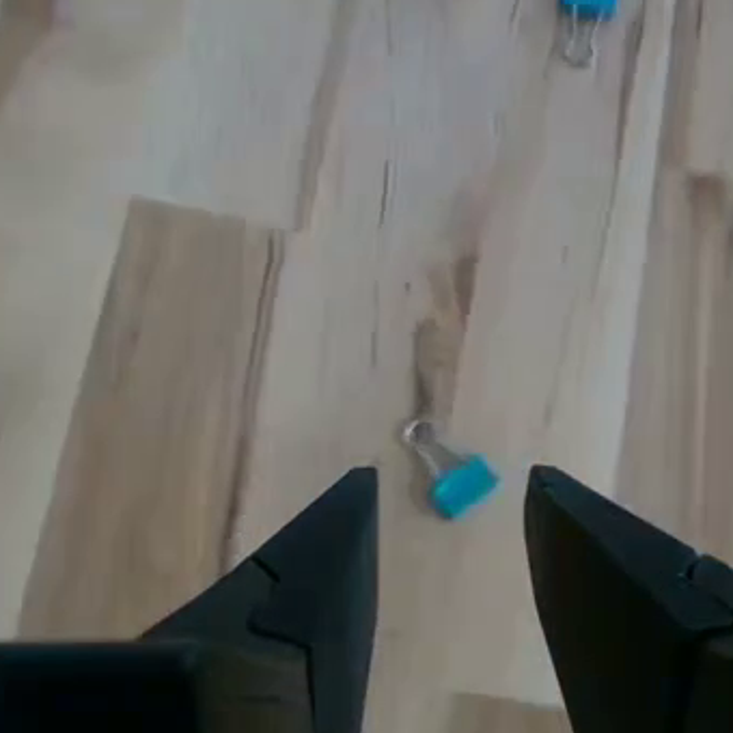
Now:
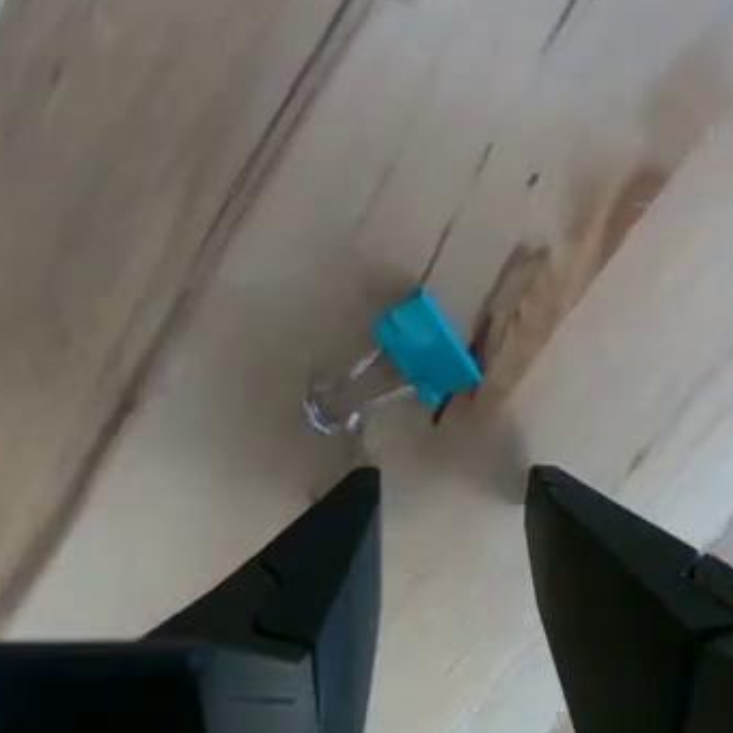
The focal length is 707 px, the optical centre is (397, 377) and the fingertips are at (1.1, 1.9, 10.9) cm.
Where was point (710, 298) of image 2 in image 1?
[536, 305]
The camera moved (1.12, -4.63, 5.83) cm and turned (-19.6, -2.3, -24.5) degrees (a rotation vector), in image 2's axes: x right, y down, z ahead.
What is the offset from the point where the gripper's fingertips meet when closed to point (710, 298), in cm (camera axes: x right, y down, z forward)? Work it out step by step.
In image 1: (536, 305)
Lens distortion: small
Without the rotation = (536, 305) rotated by (19.6, 2.3, 24.5) degrees = (651, 128)
Shift in y = 128 - 298 = -170 px
Pixels from centre = 128 - 377 = -249 px
Depth = (focal length × move down - pixels from centre × move ahead) / shift = (707 × (-4.63) - (-249) × 5.83) / (-170) = (-3273.41 - (-1451.67)) / (-170) = -1821.74 / (-170) = 10.7 cm
Right of the camera = (x - centre x) × depth / focal length = (710 - 397) × 10.7 / 707 = 4.7 cm
Down from the camera = (y - centre y) × depth / focal length = (298 - 377) × 10.7 / 707 = -1.2 cm
From the fingertips = (right, down, depth) - fingertips = (4.7, -1.2, 10.7) - (1.1, 1.9, 10.9) = (3.6, -3.1, -0.2) cm
Between the fingers? no
